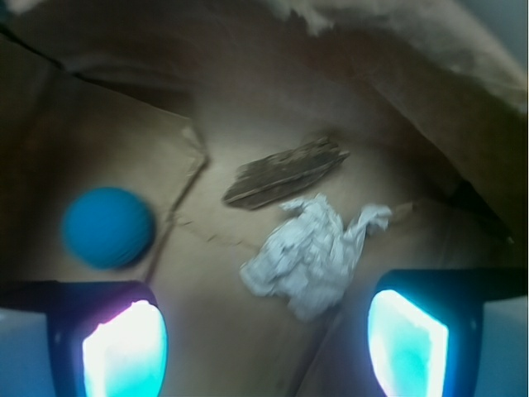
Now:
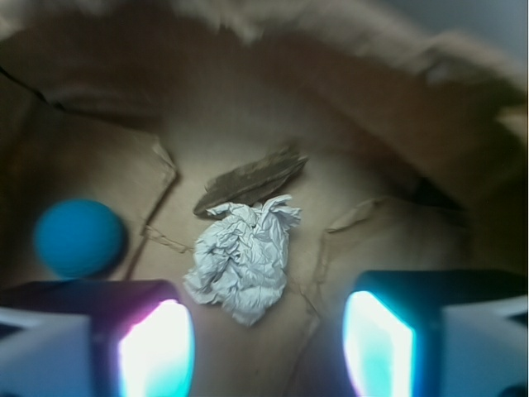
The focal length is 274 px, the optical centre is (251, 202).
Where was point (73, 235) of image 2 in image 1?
[100, 222]
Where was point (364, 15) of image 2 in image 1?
[465, 29]
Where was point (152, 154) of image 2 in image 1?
[181, 136]
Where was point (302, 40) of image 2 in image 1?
[379, 37]
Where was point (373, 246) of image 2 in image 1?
[403, 246]
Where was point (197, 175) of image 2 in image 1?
[226, 160]
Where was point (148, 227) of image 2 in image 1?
[174, 213]
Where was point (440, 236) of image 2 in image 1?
[472, 242]
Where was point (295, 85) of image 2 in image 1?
[346, 74]
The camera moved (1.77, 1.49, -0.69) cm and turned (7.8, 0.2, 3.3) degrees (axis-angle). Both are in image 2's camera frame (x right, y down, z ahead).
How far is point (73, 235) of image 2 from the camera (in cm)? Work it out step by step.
Match in image 1: (100, 222)
Lens distortion: too large to triangulate
Estimated depth ≈ 13.4 cm
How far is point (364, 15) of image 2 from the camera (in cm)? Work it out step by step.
Match in image 1: (465, 29)
Lens distortion: too large to triangulate
Estimated depth ≈ 6.9 cm
